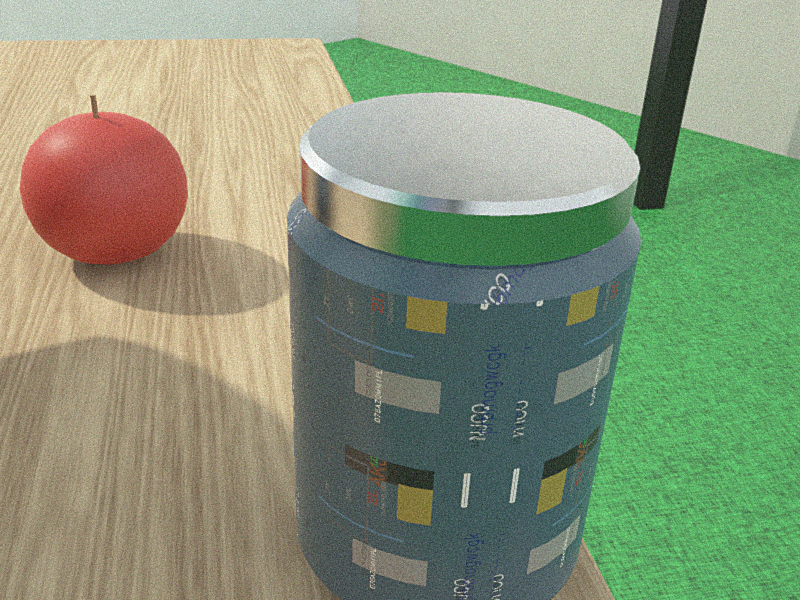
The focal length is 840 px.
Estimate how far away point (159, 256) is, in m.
0.41
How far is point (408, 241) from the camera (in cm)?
17.0
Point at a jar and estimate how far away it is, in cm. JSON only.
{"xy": [454, 341], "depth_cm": 17.4}
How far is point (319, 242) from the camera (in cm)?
18.6
